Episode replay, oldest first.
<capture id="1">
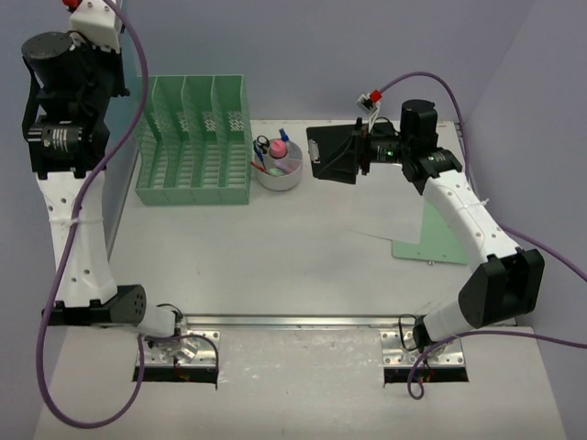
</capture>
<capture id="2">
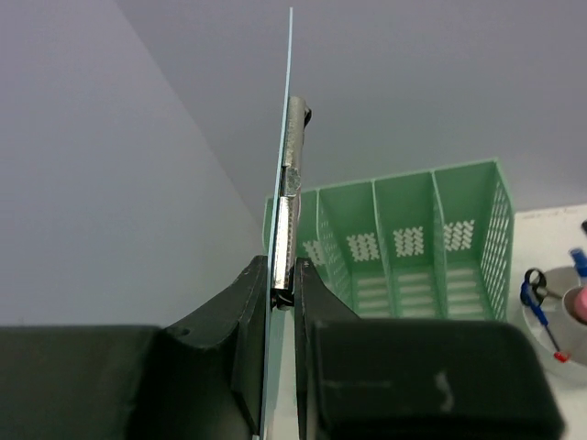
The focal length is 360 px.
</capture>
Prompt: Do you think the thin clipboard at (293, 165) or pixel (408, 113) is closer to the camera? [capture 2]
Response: thin clipboard at (293, 165)

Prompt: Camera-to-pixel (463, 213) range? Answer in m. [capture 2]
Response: 0.548

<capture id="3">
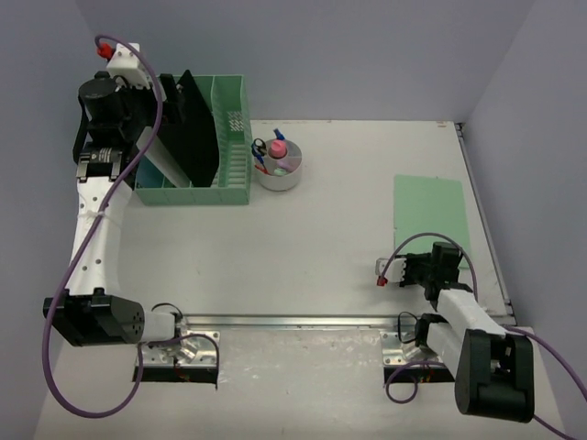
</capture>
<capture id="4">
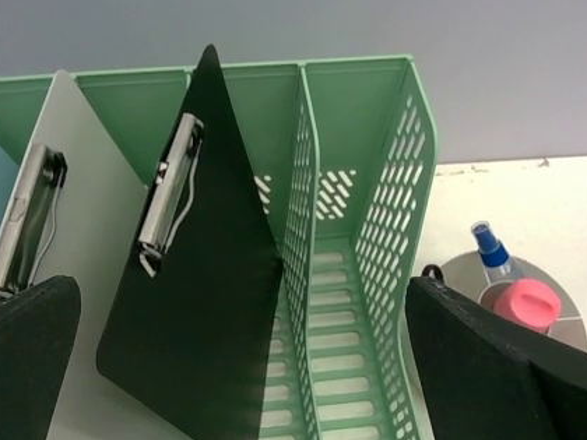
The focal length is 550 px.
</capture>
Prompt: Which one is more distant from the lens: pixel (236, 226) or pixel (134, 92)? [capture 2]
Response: pixel (236, 226)

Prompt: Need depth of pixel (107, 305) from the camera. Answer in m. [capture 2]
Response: 0.379

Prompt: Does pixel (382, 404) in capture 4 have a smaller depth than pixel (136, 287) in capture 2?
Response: No.

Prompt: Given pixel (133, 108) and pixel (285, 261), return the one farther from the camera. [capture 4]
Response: pixel (285, 261)

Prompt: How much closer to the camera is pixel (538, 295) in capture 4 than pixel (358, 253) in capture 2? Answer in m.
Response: 0.234

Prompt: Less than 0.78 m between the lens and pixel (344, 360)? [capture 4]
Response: Yes.

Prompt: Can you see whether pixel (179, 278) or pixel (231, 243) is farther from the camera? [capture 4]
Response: pixel (231, 243)

